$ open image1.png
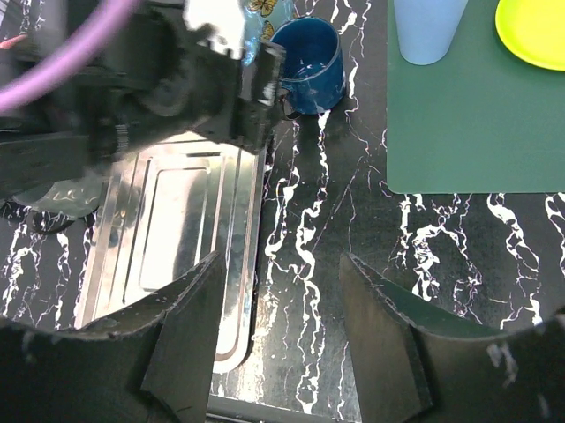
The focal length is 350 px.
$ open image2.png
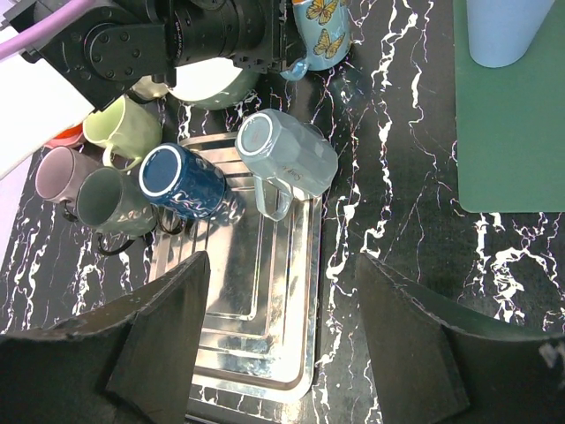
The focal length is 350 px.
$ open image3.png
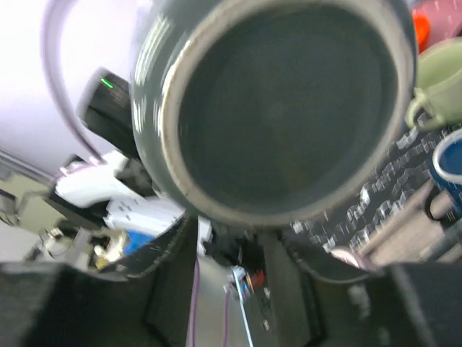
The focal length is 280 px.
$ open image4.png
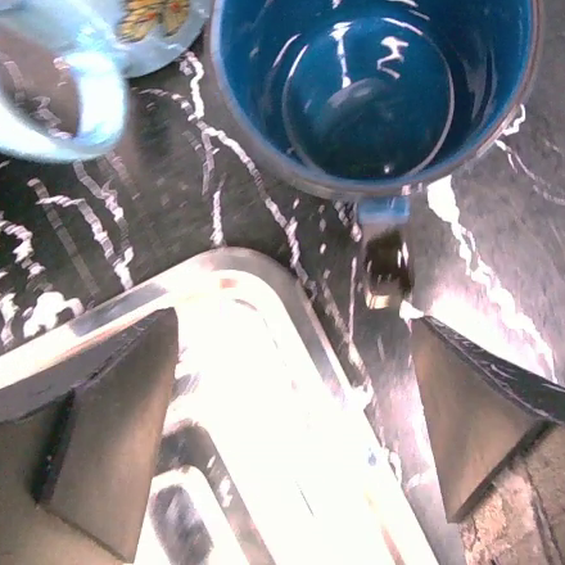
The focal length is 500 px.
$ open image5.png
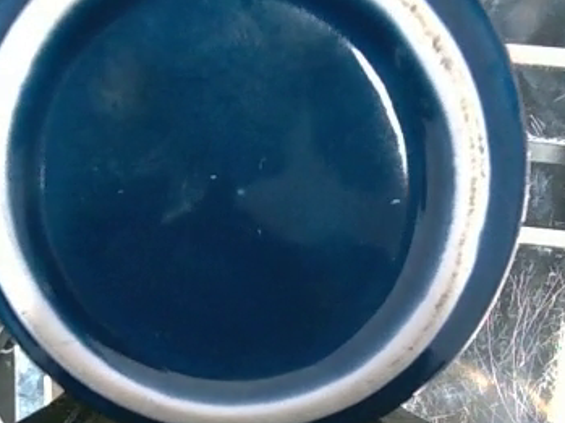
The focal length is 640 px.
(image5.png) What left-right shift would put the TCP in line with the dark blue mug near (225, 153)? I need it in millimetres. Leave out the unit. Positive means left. -1
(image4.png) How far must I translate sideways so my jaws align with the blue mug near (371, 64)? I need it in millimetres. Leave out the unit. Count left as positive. -29
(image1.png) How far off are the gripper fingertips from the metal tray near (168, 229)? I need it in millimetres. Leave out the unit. 373
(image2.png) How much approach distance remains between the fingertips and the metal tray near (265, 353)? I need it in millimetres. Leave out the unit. 62
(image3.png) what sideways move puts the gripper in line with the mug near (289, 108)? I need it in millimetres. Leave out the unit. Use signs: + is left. -18
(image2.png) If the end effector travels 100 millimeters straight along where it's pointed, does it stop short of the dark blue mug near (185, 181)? yep
